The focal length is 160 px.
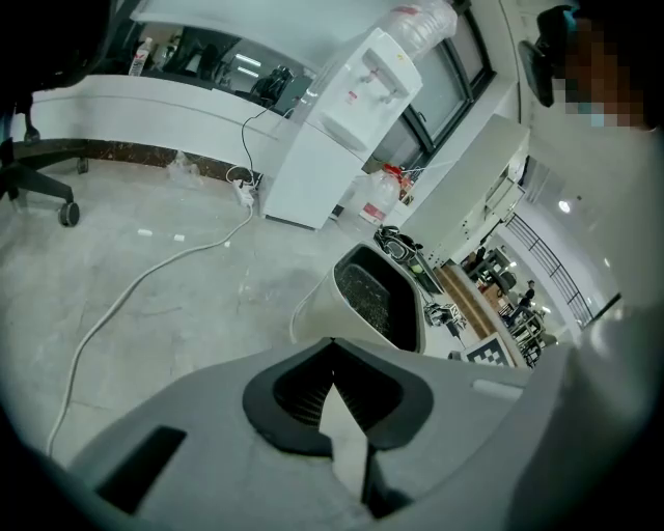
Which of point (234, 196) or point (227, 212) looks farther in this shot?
point (234, 196)

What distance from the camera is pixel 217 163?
56.8 cm

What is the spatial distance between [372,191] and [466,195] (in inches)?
41.20

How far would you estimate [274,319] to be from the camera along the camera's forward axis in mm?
356

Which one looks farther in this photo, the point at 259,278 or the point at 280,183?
the point at 280,183

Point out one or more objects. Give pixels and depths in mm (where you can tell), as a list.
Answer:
- water dispenser (348,126)
- bin (379,302): 369 mm

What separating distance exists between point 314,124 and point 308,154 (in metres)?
0.103

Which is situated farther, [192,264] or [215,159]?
[215,159]

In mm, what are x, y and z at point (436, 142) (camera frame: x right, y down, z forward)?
(1108, -1289, 1259)

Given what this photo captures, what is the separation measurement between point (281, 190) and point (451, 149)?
5.953 feet

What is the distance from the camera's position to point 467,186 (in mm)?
1113

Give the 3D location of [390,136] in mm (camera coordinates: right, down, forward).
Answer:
(569, -1252, 1259)

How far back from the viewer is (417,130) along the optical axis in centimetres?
110.4

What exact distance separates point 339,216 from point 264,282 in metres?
0.789

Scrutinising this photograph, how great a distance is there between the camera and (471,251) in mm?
2108

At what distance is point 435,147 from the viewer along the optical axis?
129.6 centimetres

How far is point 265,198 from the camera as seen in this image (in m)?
0.587

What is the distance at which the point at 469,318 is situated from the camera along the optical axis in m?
1.458
